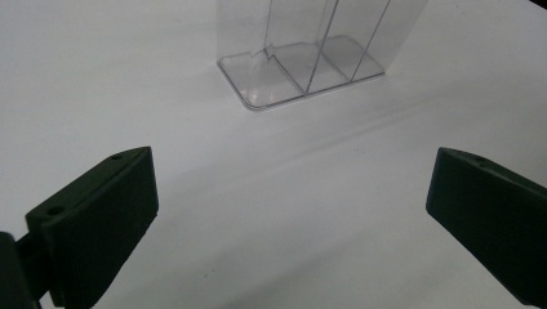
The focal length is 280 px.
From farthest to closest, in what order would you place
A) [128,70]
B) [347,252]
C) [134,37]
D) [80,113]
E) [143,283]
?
1. [134,37]
2. [128,70]
3. [80,113]
4. [347,252]
5. [143,283]

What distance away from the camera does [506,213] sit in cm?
6.5

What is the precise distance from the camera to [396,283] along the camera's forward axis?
5.07 inches

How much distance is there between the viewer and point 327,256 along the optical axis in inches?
5.15

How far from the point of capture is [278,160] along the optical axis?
15.9 centimetres

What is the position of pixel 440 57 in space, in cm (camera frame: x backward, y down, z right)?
(-25.9, -9.1, 15.6)

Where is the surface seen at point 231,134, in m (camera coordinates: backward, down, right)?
(-0.165, -0.012, -0.025)

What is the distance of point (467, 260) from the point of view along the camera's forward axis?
0.464 ft

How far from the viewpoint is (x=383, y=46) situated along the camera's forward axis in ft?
0.66

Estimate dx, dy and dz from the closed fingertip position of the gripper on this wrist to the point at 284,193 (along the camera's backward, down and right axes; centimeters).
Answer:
(-3.4, 1.3, -0.4)

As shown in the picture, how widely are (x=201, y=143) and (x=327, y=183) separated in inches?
2.89

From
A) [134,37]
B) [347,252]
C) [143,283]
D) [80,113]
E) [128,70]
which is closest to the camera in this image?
[143,283]

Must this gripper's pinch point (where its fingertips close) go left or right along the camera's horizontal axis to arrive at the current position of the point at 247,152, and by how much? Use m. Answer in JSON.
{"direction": "left", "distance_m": 0.025}

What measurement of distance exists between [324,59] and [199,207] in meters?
0.12

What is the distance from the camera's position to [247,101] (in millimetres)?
180

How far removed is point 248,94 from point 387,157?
9.5 centimetres

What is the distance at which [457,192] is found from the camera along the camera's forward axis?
0.254 feet

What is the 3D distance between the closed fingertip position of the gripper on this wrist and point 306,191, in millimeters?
39

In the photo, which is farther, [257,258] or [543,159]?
[543,159]

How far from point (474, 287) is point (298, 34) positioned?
0.511 ft

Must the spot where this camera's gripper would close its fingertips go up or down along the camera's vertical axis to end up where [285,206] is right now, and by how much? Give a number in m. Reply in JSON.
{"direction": "down", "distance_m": 0.019}

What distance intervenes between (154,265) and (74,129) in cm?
9.0

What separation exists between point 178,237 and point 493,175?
11.7 centimetres

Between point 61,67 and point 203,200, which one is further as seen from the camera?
point 61,67

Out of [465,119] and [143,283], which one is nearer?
[143,283]

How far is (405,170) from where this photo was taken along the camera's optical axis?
0.558 feet

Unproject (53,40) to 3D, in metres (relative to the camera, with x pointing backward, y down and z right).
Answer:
(-0.188, -0.078, -0.149)
